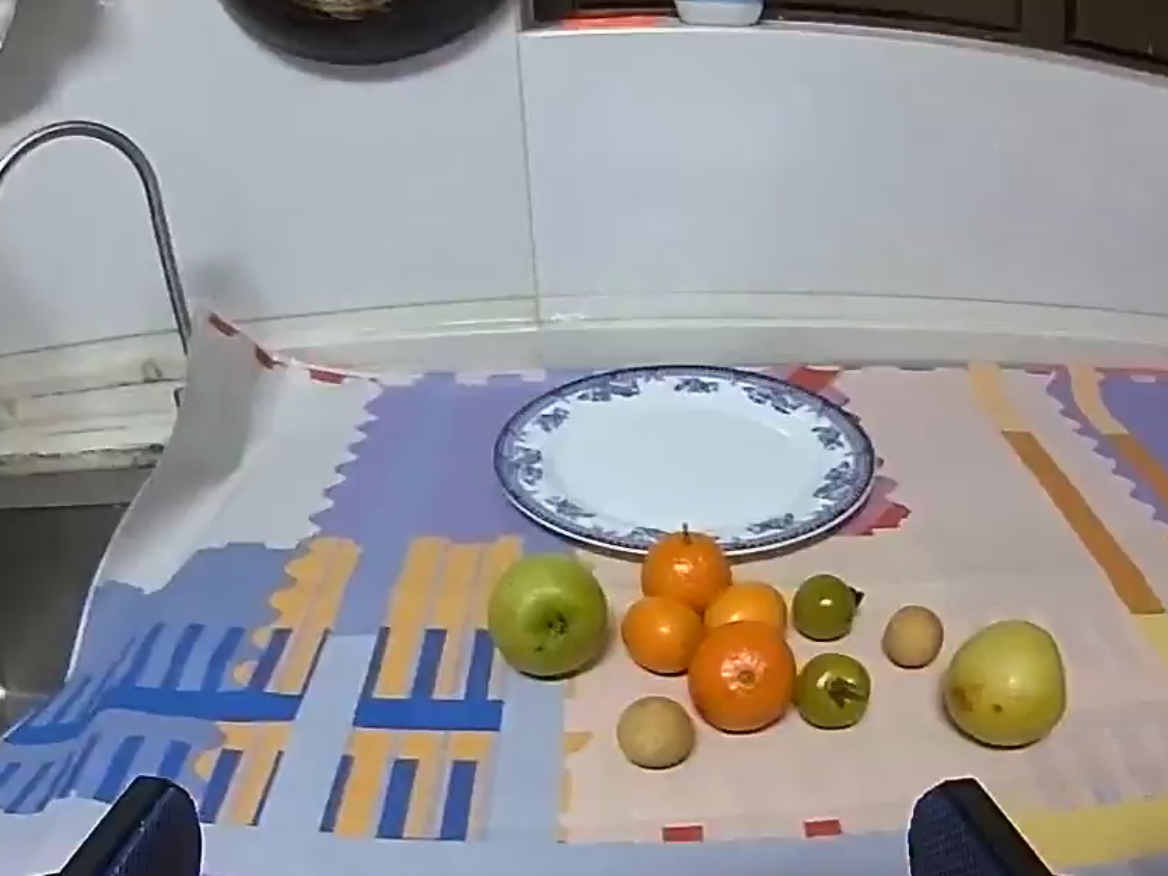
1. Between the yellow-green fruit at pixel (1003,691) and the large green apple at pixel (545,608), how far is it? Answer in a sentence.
The segment joining the large green apple at pixel (545,608) and the yellow-green fruit at pixel (1003,691) has a length of 7.1 inches.
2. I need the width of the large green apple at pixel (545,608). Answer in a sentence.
From the image, the width of the large green apple at pixel (545,608) is estimated at 1.9 inches.
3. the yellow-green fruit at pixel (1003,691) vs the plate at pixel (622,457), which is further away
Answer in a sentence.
For the yellow-green fruit at pixel (1003,691) versus the plate at pixel (622,457), the deeper object is the plate.
